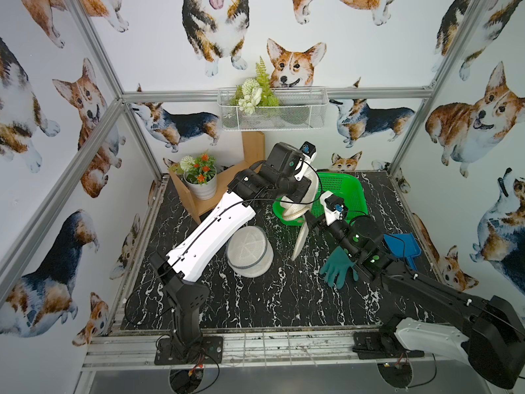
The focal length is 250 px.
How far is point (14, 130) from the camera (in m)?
0.539
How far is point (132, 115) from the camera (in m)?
0.992
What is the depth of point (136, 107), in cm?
98.9
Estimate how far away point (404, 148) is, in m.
1.141
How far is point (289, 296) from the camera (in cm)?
86.1
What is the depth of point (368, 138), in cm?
113.4
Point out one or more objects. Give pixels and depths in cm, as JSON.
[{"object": "artificial flower plant in pot", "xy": [199, 173], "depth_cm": 94.2}, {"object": "teal rubber glove", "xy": [336, 266], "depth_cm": 90.9}, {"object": "wooden shelf stand", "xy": [253, 153], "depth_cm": 106.2}, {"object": "artificial fern and white flowers", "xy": [252, 93], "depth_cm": 80.9}, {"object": "white plant pot", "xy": [203, 191], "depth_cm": 98.9}, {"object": "green plastic basket", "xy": [351, 190], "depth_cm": 108.7}]
